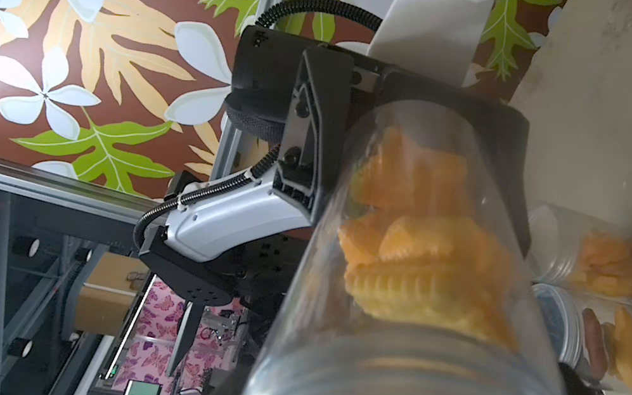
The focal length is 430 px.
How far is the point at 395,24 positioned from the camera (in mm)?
197

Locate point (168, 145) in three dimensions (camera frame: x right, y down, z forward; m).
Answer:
(-0.240, -0.087, 0.773)

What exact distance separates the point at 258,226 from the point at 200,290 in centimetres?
13.1

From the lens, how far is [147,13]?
2.146 ft

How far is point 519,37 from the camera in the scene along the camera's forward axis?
64.0cm

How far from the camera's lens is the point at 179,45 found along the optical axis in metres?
0.677

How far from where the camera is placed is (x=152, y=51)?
2.246ft

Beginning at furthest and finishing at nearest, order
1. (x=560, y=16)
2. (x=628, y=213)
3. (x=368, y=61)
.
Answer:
(x=560, y=16) > (x=628, y=213) > (x=368, y=61)

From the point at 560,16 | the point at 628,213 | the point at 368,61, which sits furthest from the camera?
the point at 560,16

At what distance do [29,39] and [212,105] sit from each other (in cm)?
25.9

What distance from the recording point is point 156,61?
2.277 ft

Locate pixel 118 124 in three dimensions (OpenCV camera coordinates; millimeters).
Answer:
(-312, -117, 757)

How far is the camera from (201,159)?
787 millimetres

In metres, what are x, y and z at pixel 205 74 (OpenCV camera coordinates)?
(-0.167, -0.185, 0.700)

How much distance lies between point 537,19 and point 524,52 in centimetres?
5.3

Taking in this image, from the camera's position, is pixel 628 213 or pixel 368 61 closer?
pixel 368 61

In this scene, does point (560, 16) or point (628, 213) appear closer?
point (628, 213)

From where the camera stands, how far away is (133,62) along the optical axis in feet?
2.285

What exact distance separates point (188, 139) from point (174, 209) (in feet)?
1.178

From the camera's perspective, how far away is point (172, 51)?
683 millimetres

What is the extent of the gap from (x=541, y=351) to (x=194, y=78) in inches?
27.53

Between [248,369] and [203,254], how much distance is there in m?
0.374
